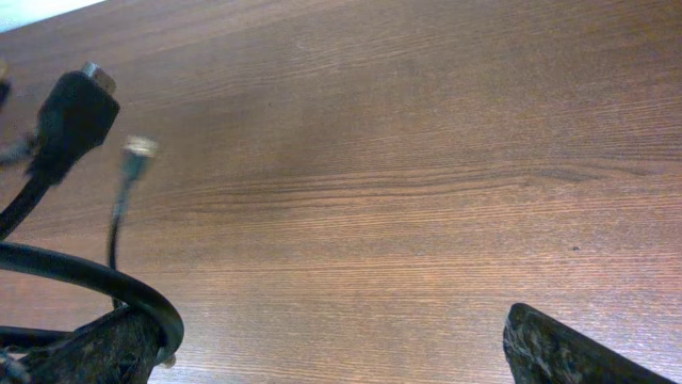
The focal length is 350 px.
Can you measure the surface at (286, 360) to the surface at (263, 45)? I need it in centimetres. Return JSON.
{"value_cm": 39.8}
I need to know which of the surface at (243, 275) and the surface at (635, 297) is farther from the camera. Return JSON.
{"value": "surface at (243, 275)"}
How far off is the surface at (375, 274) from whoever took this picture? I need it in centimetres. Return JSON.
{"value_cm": 34.7}
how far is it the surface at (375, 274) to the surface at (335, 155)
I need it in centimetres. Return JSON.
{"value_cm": 14.1}
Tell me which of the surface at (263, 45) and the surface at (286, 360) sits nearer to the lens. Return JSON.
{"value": "surface at (286, 360)"}
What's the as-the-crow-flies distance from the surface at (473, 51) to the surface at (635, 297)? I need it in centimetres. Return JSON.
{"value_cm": 28.2}
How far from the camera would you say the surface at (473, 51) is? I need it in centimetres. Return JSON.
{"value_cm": 38.8}
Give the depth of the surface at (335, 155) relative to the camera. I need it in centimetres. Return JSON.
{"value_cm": 39.8}
